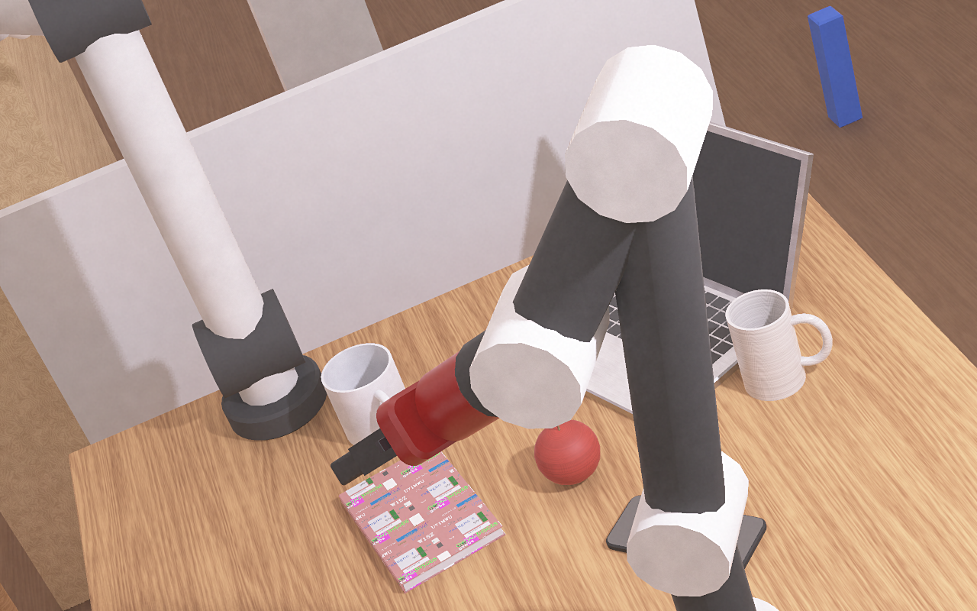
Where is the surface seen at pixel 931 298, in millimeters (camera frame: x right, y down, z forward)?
(777, -13, 3060)

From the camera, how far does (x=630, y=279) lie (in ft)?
4.183

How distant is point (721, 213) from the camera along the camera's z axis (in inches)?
77.67

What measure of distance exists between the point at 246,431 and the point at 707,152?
622 mm

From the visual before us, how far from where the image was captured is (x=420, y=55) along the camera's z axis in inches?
87.66

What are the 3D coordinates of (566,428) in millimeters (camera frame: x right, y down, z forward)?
(81, 127, 1805)

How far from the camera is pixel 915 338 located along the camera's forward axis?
6.081ft

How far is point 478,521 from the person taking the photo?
1.808 meters

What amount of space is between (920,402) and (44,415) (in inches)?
62.73

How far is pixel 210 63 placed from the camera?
4.666 metres

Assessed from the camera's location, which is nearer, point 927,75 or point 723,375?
point 723,375

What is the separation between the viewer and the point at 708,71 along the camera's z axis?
7.746 ft

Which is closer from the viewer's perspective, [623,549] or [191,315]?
[623,549]

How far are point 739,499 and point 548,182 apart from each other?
0.983 metres

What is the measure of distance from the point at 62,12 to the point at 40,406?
48.38 inches

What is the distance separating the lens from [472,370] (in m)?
1.302

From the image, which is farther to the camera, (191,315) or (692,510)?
(191,315)
